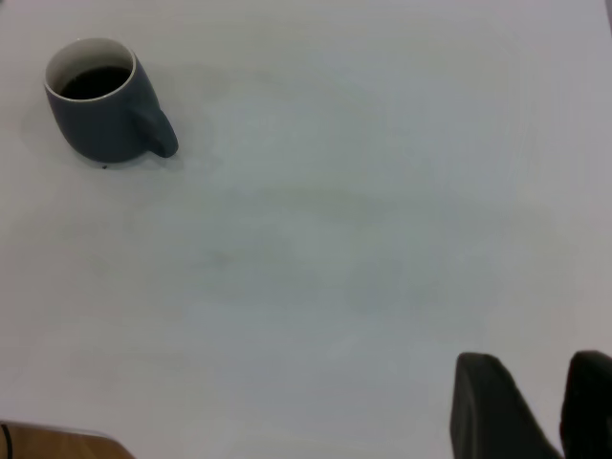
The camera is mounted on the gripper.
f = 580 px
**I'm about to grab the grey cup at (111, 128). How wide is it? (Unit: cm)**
Roughly 9.4 centimeters.

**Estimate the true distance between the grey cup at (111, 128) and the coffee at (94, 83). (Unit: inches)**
They're about 2.4 inches apart.

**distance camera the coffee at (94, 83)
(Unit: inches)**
The camera is 22.3 inches from the coffee at (94, 83).

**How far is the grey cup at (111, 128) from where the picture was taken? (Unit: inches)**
21.3 inches from the camera.

